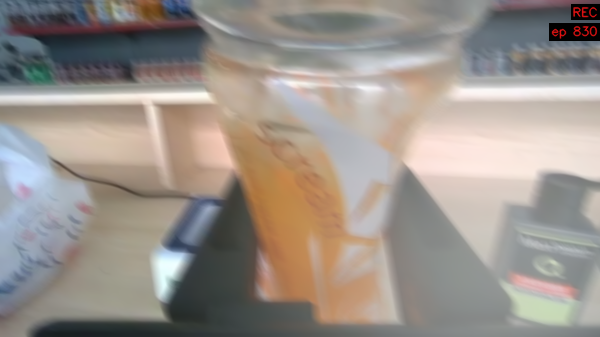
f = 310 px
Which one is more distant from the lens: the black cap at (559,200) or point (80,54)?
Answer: point (80,54)
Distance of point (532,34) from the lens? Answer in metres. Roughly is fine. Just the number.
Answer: 1.63
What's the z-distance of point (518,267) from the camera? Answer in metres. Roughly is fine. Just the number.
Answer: 0.28
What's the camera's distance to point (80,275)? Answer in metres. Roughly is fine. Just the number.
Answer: 0.36
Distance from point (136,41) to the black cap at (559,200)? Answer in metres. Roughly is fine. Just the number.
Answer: 2.46
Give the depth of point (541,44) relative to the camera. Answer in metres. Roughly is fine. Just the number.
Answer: 1.64
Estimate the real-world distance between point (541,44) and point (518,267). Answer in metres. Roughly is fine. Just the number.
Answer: 1.93
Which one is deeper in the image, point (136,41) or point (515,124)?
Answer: point (136,41)
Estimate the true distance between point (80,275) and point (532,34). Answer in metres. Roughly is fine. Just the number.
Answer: 2.17
